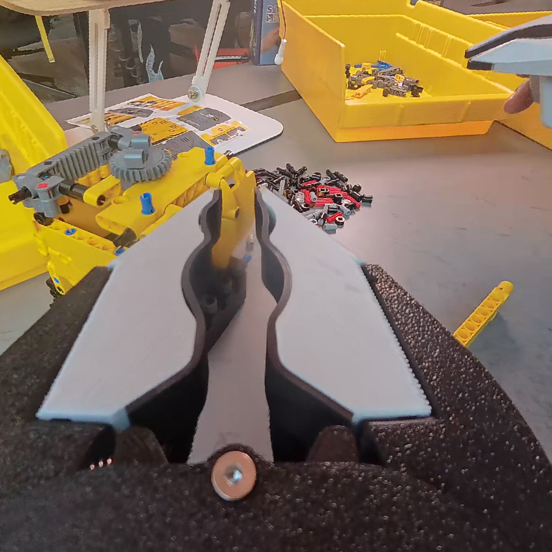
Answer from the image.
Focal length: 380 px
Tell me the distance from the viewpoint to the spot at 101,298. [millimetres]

~84 millimetres

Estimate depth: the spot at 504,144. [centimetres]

~44.5 centimetres

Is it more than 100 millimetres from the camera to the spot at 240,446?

yes

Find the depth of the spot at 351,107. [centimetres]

~37.5 centimetres

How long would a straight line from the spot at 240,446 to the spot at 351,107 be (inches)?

~12.8 inches

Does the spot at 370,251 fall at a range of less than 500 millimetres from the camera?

yes

